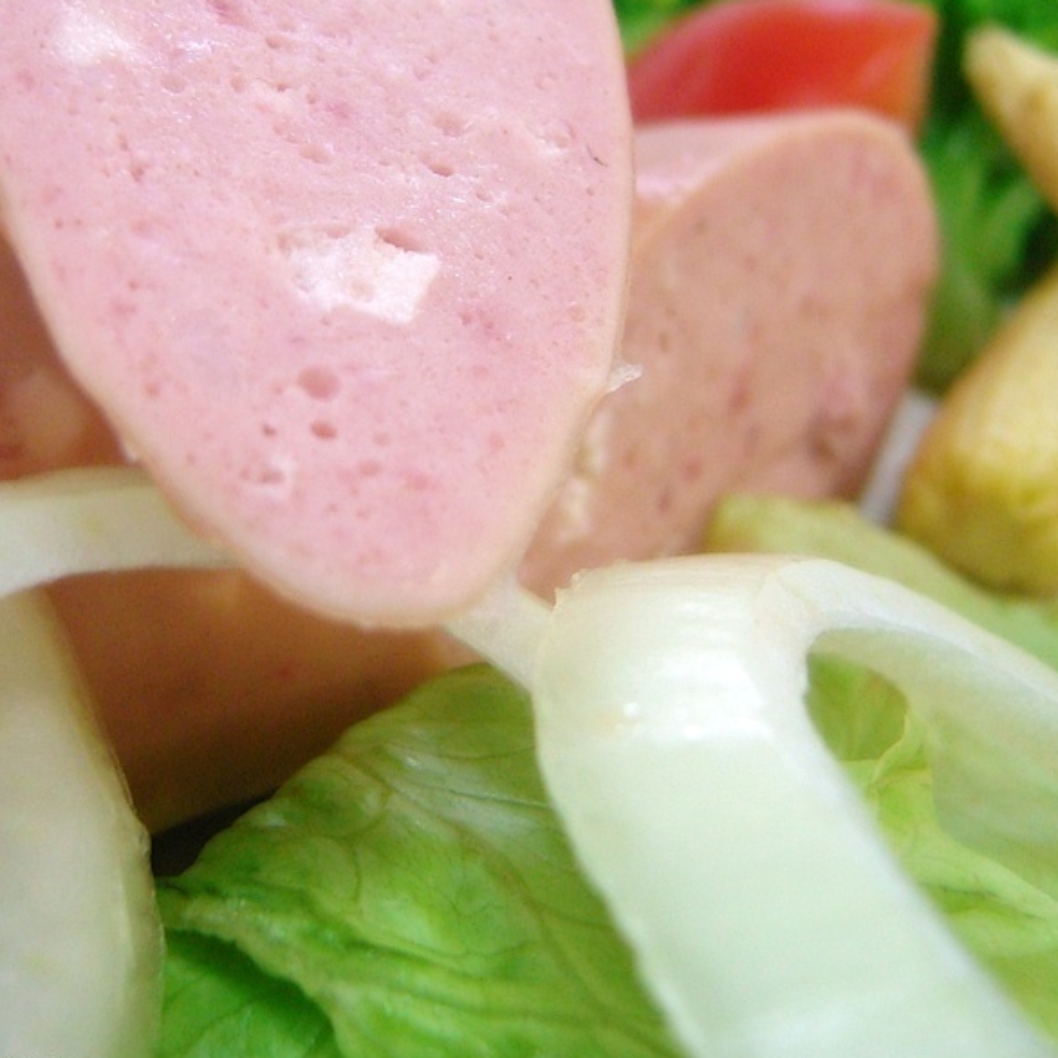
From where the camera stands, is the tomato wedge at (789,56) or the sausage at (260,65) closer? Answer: It looks like the sausage is nearer.
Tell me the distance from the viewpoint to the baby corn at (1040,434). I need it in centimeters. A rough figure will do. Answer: 10 centimeters.
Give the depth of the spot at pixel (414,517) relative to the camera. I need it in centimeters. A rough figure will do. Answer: Close to 7 centimeters.
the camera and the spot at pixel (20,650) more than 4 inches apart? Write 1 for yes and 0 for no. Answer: 0
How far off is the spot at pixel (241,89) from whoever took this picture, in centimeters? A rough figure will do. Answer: Roughly 7 centimeters from the viewpoint.
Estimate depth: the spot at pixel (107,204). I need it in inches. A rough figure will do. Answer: About 3 inches from the camera.
